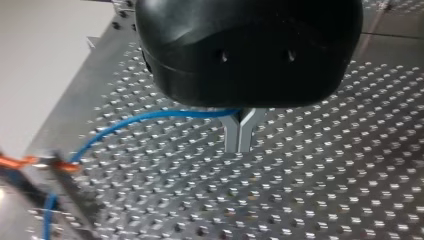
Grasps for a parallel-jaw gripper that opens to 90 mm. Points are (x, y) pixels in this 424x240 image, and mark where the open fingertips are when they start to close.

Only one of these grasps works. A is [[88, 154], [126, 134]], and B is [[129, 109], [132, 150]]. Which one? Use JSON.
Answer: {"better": "B", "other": "too_narrow"}

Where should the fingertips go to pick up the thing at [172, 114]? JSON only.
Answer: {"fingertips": [[125, 117], [135, 140]]}

